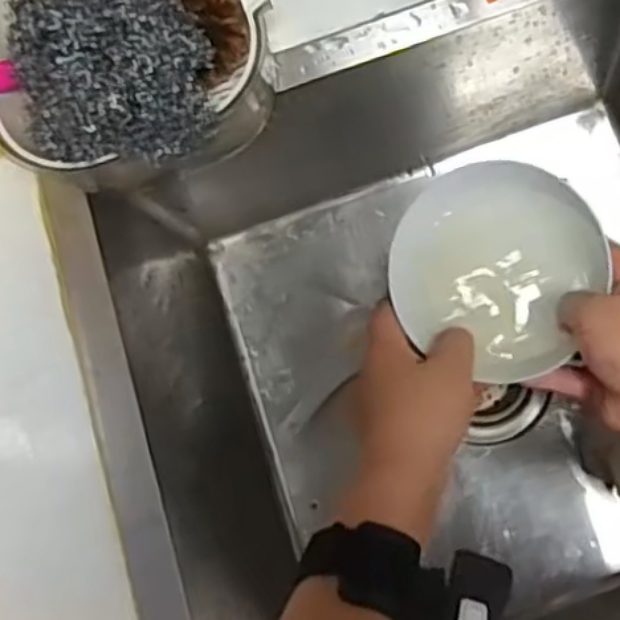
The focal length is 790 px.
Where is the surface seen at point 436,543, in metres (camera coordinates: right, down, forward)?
(0.096, 0.171, 0.600)

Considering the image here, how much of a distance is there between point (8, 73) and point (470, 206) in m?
0.265

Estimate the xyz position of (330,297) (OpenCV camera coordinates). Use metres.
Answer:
(0.020, -0.012, 0.670)

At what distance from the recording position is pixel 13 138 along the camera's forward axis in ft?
1.483

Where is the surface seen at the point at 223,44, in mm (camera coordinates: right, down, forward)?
(-49, -155, 464)

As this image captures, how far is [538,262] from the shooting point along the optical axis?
454 millimetres

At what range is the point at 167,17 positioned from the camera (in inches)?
16.68

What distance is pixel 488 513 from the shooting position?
0.602m

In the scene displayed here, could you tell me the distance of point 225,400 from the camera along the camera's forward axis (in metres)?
0.628

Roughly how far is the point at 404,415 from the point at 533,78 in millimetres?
301

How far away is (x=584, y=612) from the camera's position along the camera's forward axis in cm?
57.8

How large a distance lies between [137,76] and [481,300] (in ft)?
0.726

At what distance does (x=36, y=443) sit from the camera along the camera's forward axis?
52.9cm

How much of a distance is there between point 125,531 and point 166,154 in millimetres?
207

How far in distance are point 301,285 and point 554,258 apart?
261 mm

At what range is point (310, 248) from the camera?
669mm

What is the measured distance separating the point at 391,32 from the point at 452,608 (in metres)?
0.333

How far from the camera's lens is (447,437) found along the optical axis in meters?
0.413
